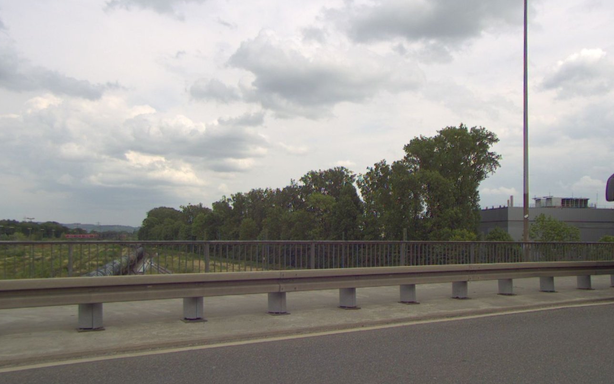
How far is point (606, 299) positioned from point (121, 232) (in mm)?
9462

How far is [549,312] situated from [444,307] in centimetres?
176

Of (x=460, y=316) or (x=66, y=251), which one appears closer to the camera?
(x=460, y=316)

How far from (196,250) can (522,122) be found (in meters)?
11.0

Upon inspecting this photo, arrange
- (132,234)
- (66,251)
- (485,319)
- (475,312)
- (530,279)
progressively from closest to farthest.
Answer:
(485,319), (475,312), (66,251), (132,234), (530,279)

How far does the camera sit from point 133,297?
7.34m

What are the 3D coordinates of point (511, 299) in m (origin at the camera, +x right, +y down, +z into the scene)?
(3.78, 1.92, 8.69)

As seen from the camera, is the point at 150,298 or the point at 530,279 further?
the point at 530,279

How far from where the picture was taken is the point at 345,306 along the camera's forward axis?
727cm

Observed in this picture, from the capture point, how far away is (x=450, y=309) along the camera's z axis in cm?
757

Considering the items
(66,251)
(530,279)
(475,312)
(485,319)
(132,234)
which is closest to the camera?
(485,319)

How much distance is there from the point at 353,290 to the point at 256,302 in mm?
2165

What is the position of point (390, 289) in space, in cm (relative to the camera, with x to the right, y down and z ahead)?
(167, 189, 939)

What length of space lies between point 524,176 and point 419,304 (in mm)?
8781

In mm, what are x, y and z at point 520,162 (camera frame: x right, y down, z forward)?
(6604, -839, 14747)

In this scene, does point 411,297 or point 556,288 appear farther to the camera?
point 556,288

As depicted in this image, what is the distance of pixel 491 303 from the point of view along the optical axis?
8.35m

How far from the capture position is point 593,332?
6357 mm

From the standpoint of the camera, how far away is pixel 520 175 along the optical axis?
14.8 meters

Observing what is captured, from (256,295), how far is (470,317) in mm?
3488

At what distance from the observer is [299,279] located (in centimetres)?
699

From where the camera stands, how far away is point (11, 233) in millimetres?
7581

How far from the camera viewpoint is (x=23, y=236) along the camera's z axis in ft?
25.5
